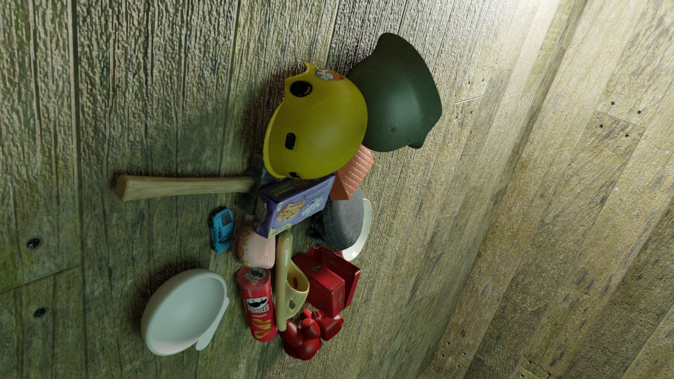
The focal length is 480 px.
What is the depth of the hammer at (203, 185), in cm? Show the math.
Edge pixels: (121, 200), (273, 176)
True size across the view ≈ 26.3 cm
Size in pixels = √((273 − 121)² + (200 − 176)²) = 154 px
Distance from the camera = focal length × true size / size in pixels = 480 × 26.3 / 154 = 82.0 cm
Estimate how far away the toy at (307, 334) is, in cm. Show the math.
Edge pixels: (293, 357), (338, 314)
True size across the view ≈ 18.0 cm
Size in pixels = √((338 − 293)² + (357 − 314)²) = 62 px
Distance from the camera = focal length × true size / size in pixels = 480 × 18.0 / 62 = 139.4 cm
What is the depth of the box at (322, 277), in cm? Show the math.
Edge pixels: (292, 258), (353, 295)
True size across the view ≈ 18.4 cm
Size in pixels = √((353 − 292)² + (295 − 258)²) = 71 px
Distance from the camera = focal length × true size / size in pixels = 480 × 18.4 / 71 = 124.4 cm
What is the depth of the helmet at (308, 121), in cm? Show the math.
Edge pixels: (307, 62), (307, 179)
True size across the view ≈ 21.8 cm
Size in pixels = 179 − 62 = 117 px
Distance from the camera = focal length × true size / size in pixels = 480 × 21.8 / 117 = 89.4 cm
